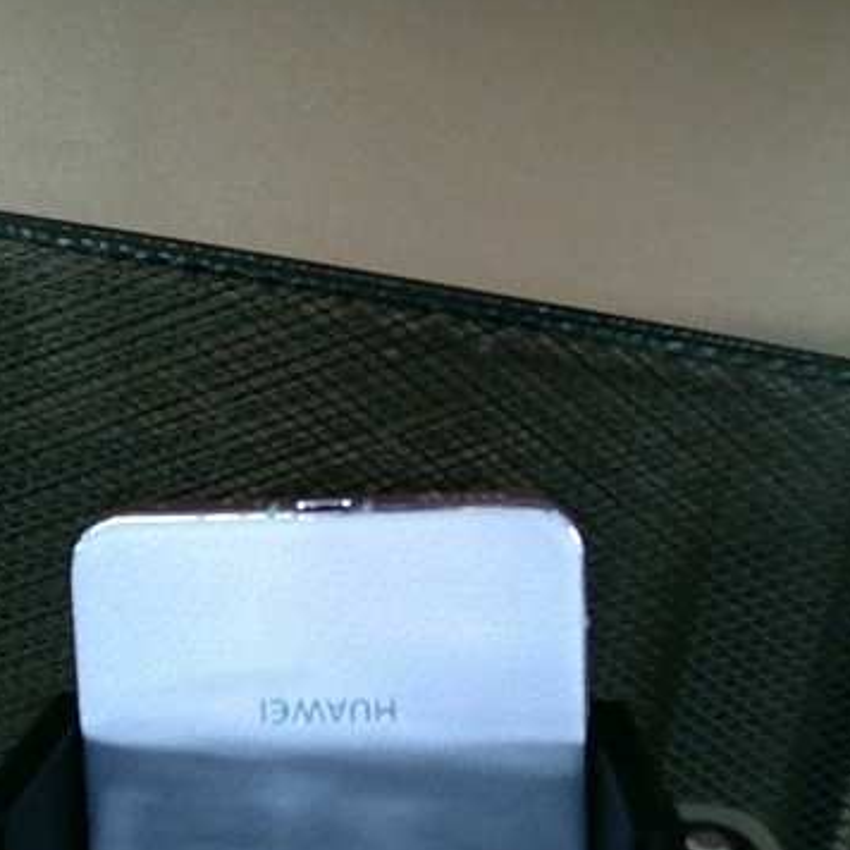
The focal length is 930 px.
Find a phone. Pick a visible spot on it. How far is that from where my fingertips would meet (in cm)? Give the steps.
Where the fingertips would meet: at (351, 731), depth: about 16.4 cm
Phone: at (335, 688), depth: about 13.5 cm
Ahead = object depth - fingertip depth = 13.5 - 16.4 = -2.9 cm
Right of the fingertips: about 0.0 cm
Down from the fingertips: about -1.7 cm
Straight-line distance = sqrt(ahead^2 + right^2 + down^2) = sqrt((-2.9)^2 + 0.0^2 + (-1.7)^2) = 3.4 cm
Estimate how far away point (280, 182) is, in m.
0.219
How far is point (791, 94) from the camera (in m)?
0.220
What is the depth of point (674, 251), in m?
0.223
